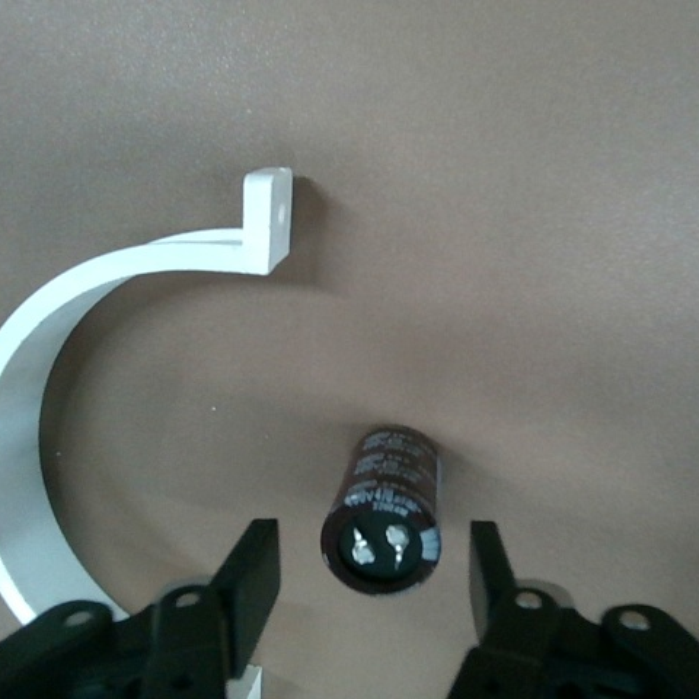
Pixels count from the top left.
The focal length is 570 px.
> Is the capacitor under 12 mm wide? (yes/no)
No
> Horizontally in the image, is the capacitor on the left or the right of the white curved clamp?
right
